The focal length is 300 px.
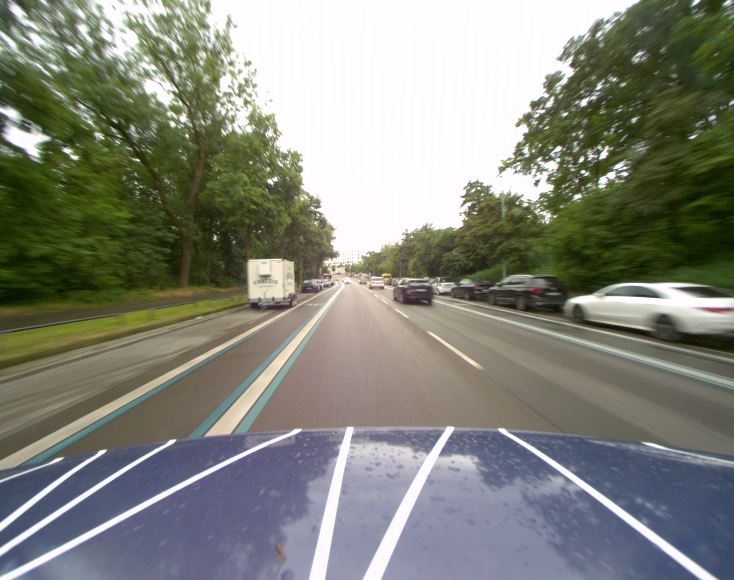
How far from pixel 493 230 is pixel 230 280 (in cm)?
2404

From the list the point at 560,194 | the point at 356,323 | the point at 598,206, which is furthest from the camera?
the point at 560,194

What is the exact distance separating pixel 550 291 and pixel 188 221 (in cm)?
2393

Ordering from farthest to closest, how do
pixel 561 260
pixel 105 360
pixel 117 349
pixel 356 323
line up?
pixel 561 260
pixel 356 323
pixel 117 349
pixel 105 360

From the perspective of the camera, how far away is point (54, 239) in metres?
10.8

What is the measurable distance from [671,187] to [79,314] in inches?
965

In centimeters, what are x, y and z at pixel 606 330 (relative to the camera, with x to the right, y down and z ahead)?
(744, 124, 980)

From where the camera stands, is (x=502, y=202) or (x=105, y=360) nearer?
(x=105, y=360)

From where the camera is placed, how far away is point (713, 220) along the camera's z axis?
12.7 meters

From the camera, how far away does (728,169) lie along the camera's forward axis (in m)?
11.4

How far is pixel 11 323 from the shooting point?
29.9 feet

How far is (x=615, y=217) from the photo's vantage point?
13889 mm

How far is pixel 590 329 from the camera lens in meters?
9.85

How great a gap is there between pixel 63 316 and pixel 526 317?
18064 mm

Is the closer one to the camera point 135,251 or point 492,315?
point 492,315

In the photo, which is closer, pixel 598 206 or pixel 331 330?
pixel 331 330

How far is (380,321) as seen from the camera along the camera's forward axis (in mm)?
10762

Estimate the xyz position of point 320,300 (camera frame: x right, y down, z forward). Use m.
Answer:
(-3.40, 0.73, 20.87)

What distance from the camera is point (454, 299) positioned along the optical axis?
21561mm

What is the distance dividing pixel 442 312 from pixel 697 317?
7709 millimetres

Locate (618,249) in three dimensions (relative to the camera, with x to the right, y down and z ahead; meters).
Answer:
(10.95, -1.79, 13.60)

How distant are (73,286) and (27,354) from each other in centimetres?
943

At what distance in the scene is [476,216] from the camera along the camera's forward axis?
32.2m
